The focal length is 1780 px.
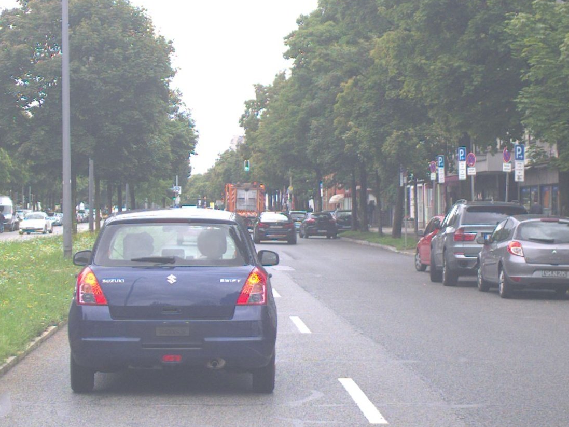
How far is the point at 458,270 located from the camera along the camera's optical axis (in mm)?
38142

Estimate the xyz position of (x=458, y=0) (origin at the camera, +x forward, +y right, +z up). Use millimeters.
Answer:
(39763, 3859, 4702)

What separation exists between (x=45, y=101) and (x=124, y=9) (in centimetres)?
402

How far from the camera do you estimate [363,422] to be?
42.2 ft

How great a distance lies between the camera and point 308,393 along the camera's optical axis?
14854mm

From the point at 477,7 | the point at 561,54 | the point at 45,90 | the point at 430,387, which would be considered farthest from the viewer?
the point at 45,90

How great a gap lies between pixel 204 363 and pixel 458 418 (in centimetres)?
195

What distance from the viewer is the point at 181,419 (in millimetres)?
13034

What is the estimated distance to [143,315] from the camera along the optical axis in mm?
13504

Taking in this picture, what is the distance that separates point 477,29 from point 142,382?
99.9ft

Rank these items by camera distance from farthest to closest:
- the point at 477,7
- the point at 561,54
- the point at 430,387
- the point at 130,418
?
the point at 477,7 → the point at 561,54 → the point at 430,387 → the point at 130,418

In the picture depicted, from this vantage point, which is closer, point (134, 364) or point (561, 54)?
point (134, 364)

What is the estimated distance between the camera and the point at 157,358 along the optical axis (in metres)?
13.4

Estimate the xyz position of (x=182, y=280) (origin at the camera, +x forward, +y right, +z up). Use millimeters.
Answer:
(13570, -779, -509)

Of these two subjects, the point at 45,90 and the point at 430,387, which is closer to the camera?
the point at 430,387

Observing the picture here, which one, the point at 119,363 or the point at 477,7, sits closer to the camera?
the point at 119,363

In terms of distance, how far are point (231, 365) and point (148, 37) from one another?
4465 cm

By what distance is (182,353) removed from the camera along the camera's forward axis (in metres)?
13.5

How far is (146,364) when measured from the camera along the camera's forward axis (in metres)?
13.4

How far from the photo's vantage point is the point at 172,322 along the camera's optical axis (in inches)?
531

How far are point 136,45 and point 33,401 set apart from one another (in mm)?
42771

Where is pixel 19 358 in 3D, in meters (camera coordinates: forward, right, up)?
(16.29, -2.44, -1.33)

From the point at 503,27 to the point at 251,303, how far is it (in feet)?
87.9
